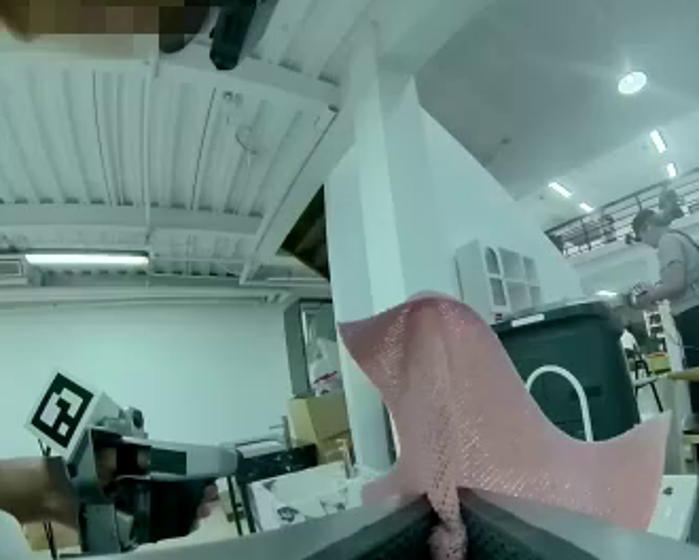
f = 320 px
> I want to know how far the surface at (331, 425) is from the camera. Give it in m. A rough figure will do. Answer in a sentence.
In camera coordinates, the surface at (331, 425) has a depth of 2.0 m.
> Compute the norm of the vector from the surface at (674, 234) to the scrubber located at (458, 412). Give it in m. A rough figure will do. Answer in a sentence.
Going straight from the surface at (674, 234) to the scrubber located at (458, 412) covers 2.0 m.
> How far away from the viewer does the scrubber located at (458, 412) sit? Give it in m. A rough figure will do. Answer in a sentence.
The scene depth at the scrubber located at (458, 412) is 0.1 m.
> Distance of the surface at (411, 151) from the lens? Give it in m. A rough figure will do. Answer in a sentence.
From the viewpoint of this photo, the surface at (411, 151) is 1.4 m away.
